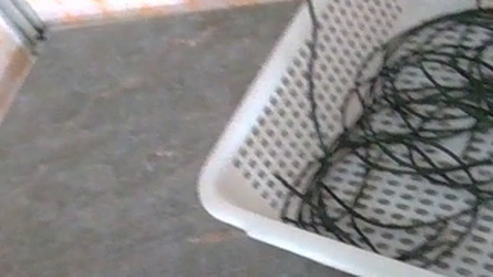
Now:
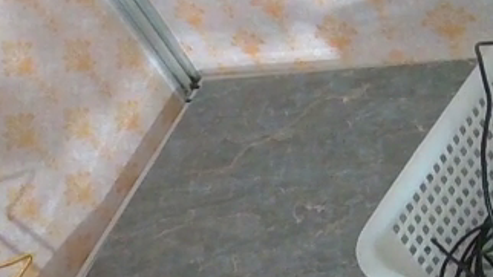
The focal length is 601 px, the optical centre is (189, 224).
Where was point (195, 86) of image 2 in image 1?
[41, 37]
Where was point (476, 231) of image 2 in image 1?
[318, 164]
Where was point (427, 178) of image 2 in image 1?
[265, 111]
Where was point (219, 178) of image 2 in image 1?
[69, 131]
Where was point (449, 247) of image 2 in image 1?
[292, 180]
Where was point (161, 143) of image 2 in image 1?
[8, 98]
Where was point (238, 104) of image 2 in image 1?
[85, 54]
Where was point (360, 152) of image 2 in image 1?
[208, 95]
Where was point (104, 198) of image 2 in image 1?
out of view
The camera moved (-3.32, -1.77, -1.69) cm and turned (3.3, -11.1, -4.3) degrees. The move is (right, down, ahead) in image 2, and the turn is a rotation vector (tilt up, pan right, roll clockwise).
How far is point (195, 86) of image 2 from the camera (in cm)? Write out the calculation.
Match in image 1: (41, 37)
Lens distortion: small
With the camera's turn undone = (41, 37) rotated by (-3.3, 11.1, 4.3) degrees = (174, 73)
Shift in x = 174 - 195 = -21 px
Pixels from centre = 174 - 189 = -15 px
Depth = (focal length * move right - pixels from centre * move ahead) / shift = (601 * (-3.32) - (-15) * (-1.69)) / (-21) = (-1995.32 - 25.35) / (-21) = -2020.67 / (-21) = 96.2 cm
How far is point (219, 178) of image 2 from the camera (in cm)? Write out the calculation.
Match in image 1: (69, 131)
Lens distortion: small
With the camera's turn undone = (69, 131) rotated by (-3.3, 11.1, 4.3) degrees = (193, 163)
Shift in x = 193 - 219 = -26 px
Pixels from centre = 193 - 189 = 4 px
Depth = (focal length * move right - pixels from centre * move ahead) / shift = (601 * (-3.32) - 4 * (-1.69)) / (-26) = (-1995.32 - (-6.76)) / (-26) = -1988.56 / (-26) = 76.5 cm
